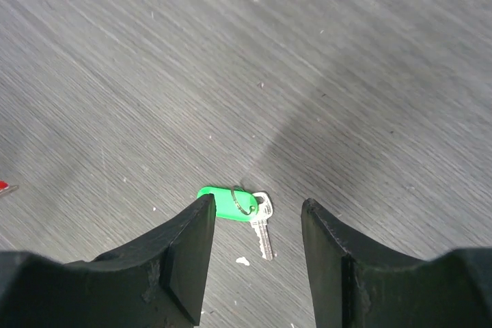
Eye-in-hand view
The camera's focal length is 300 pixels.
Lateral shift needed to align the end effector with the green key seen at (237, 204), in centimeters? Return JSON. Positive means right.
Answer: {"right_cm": -1.5}
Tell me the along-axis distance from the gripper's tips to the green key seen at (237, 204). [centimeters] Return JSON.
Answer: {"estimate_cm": 3.4}
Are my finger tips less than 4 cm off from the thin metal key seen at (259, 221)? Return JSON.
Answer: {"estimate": false}
